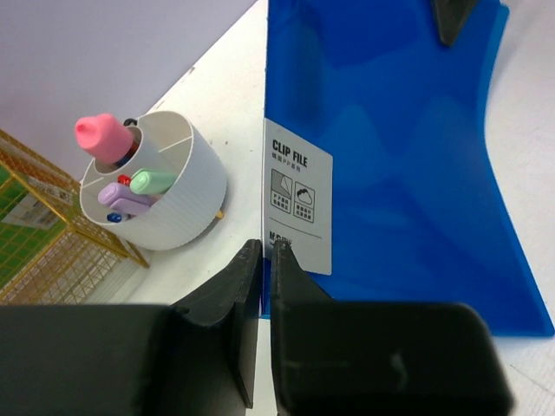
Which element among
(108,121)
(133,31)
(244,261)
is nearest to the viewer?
(244,261)

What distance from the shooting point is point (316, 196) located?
18.2 centimetres

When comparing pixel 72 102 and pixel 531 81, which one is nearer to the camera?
pixel 531 81

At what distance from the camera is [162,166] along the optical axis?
1.144ft

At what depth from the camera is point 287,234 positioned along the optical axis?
0.161m

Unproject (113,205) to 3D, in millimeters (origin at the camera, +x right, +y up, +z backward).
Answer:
(-138, 5, -279)

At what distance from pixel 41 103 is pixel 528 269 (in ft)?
1.964

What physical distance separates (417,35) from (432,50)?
21 mm

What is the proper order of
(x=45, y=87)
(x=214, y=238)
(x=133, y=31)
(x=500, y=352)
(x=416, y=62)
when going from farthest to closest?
(x=133, y=31), (x=45, y=87), (x=214, y=238), (x=416, y=62), (x=500, y=352)

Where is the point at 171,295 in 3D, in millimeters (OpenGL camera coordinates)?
(-120, -91, -374)

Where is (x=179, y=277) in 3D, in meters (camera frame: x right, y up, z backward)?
(-0.114, -0.074, -0.382)

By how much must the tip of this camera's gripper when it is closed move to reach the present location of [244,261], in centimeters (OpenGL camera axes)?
(-0.6, 0.0, 3.2)

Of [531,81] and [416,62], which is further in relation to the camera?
[531,81]

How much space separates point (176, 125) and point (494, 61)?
1.129 ft

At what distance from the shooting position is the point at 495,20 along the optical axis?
1.084 ft

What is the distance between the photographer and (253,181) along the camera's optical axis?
0.410 metres

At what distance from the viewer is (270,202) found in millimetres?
159

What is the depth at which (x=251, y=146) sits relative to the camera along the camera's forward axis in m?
0.440

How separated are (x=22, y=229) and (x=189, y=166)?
0.221 meters

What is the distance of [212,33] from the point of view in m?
0.593

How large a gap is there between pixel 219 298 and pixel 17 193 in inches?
14.52

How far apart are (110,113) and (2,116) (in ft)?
0.455

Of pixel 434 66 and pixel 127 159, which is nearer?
pixel 434 66

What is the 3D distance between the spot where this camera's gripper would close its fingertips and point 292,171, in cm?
4.7

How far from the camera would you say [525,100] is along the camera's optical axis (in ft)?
1.076

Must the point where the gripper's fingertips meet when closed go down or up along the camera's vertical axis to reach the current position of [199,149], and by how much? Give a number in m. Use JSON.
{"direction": "up", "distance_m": 0.082}

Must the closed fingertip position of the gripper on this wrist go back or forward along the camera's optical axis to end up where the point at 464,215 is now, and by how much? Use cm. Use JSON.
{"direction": "forward", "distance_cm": 12.1}
